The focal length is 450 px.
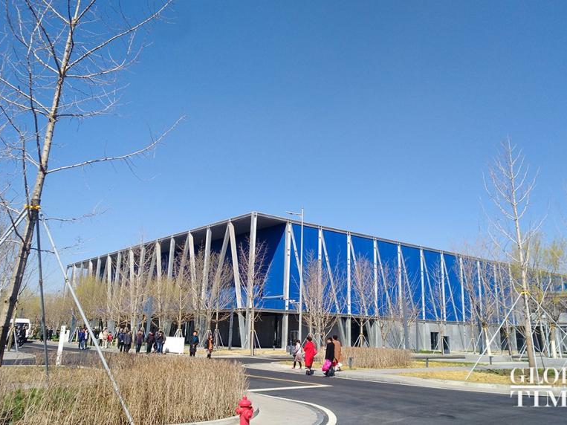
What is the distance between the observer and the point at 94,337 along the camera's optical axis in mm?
7266

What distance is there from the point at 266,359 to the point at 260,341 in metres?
19.6

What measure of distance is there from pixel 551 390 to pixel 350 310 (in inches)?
1376

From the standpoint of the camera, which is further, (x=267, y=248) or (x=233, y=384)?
(x=267, y=248)

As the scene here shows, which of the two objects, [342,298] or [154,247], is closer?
[342,298]

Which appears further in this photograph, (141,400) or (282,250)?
(282,250)

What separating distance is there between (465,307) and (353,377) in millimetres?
44546

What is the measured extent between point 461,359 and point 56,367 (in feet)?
109

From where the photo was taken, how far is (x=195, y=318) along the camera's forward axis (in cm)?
4336

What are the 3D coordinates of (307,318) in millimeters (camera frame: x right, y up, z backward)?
(2238, -9923, -41597)

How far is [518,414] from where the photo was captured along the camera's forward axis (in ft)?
31.2

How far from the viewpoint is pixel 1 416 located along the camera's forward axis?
6.11 metres

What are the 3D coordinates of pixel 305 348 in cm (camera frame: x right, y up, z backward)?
(106, -640, -2096)

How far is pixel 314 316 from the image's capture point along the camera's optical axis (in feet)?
129

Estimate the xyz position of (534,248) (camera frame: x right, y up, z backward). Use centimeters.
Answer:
(1898, -274, -3299)

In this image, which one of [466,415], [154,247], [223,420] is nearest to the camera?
[223,420]

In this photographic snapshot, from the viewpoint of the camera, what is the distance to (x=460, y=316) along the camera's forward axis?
190 ft

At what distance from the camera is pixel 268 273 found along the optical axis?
4661cm

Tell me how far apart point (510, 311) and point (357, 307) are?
31.2 metres

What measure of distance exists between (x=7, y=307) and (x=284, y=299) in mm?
37469

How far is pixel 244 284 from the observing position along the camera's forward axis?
46236 mm

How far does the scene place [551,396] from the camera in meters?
12.4

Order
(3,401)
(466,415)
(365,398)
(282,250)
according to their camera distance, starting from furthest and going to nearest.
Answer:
(282,250) > (365,398) > (466,415) > (3,401)
